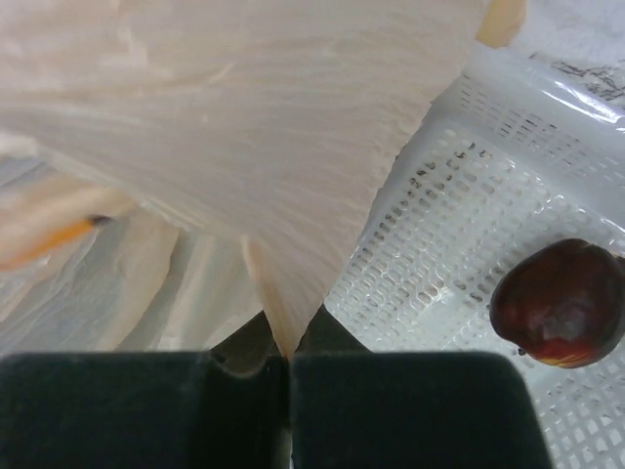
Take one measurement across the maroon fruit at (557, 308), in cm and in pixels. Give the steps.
Physical span ≈ 8.1 cm
Endpoints: (557, 241), (557, 365)
Span in the image = 365 - 241 = 124 px
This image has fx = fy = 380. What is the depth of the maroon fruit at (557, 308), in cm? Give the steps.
Depth = focal length · physical span / span in the image = 380 · 8.1 / 124 = 24.8 cm
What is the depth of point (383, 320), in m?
0.364
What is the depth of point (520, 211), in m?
0.287
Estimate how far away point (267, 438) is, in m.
0.061
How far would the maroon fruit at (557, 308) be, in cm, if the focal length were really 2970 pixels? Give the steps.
Depth = focal length · physical span / span in the image = 2970 · 8.1 / 124 = 194.0 cm
